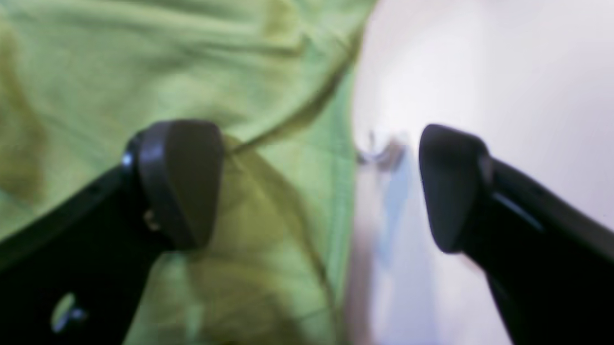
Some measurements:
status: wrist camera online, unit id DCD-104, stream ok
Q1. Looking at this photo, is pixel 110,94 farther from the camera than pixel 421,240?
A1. no

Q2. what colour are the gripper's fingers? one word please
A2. black

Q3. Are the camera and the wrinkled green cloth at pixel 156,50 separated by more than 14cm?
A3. no

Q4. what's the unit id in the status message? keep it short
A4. it's DCD-104

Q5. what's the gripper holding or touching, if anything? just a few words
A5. looks like a wrinkled green cloth

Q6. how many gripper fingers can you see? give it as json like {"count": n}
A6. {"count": 2}

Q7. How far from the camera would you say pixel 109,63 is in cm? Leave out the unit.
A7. 9.2

